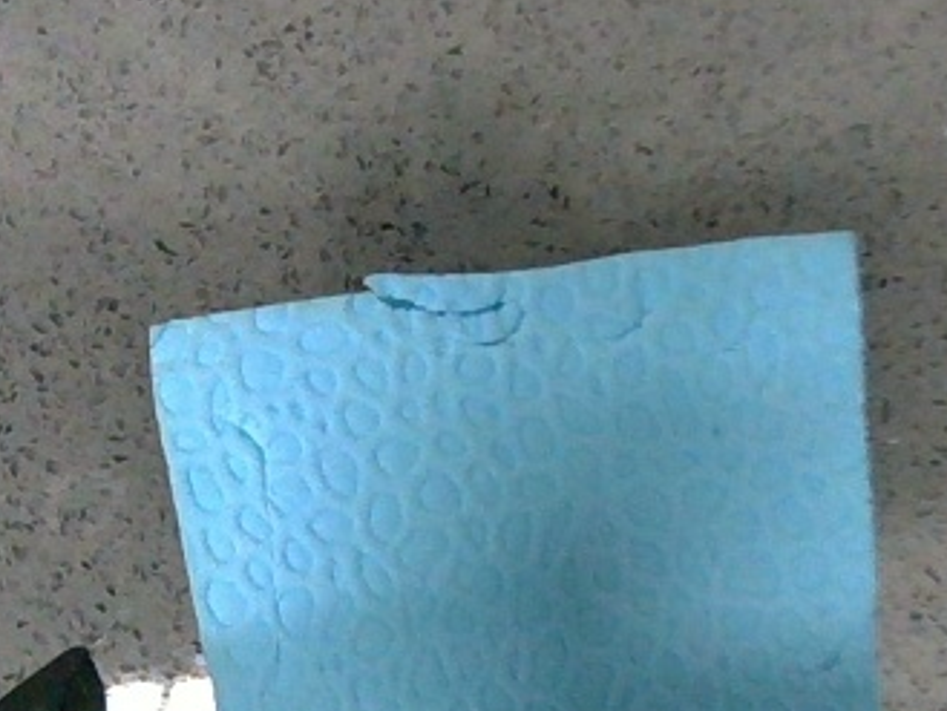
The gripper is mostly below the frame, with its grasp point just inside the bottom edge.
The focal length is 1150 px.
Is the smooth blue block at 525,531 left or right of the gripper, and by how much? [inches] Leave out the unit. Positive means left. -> 0.2
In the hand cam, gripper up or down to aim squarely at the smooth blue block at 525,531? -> up
